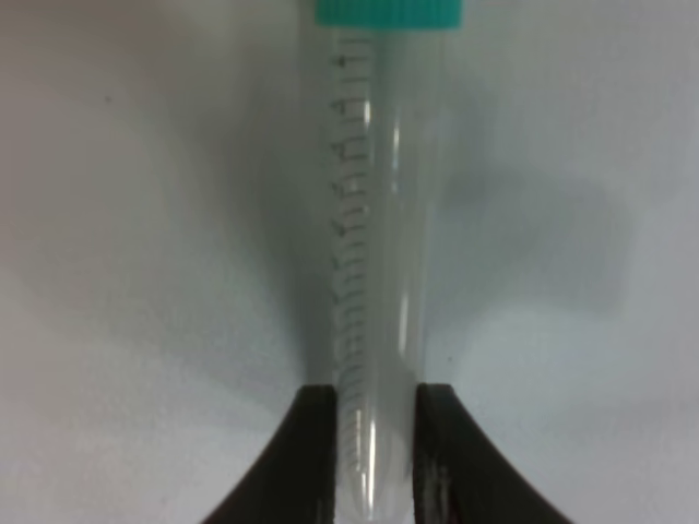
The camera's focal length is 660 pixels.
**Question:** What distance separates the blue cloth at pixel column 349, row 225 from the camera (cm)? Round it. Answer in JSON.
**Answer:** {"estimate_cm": null}

**Question:** Let me check the distance from the spot at column 631, row 405 to the spot at column 292, row 273. (in cm) Round it. Answer in JSON.
**Answer:** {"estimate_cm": 8}

**Question:** Where in the image do you see a white table, and how far from the camera (in cm)? Answer in JSON.
**Answer:** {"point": [132, 218], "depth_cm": 12}

**Question:** Estimate depth: the spot at column 667, row 501. (in cm) Round it. Answer in JSON.
**Answer:** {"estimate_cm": 15}

